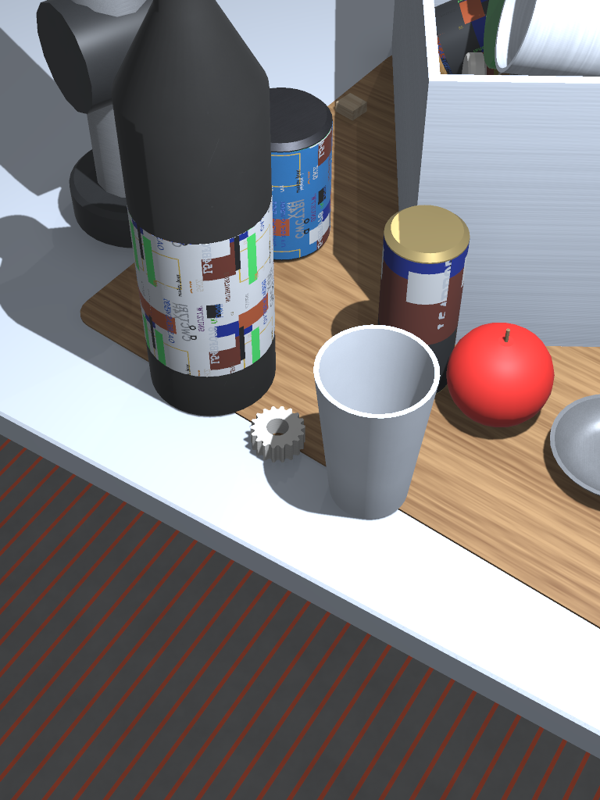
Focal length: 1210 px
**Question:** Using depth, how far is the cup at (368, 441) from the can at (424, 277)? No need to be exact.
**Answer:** approximately 115 mm

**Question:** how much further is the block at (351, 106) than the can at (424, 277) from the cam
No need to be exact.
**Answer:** approximately 291 mm

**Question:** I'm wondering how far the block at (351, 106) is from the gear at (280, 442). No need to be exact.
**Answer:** approximately 374 mm

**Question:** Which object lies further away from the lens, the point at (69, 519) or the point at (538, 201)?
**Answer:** the point at (69, 519)

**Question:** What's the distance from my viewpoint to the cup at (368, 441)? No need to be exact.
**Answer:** approximately 694 mm

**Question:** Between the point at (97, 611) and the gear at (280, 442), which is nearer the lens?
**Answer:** the gear at (280, 442)

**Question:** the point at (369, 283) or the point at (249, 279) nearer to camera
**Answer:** the point at (249, 279)

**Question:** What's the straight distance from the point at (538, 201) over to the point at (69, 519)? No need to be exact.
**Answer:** approximately 1276 mm

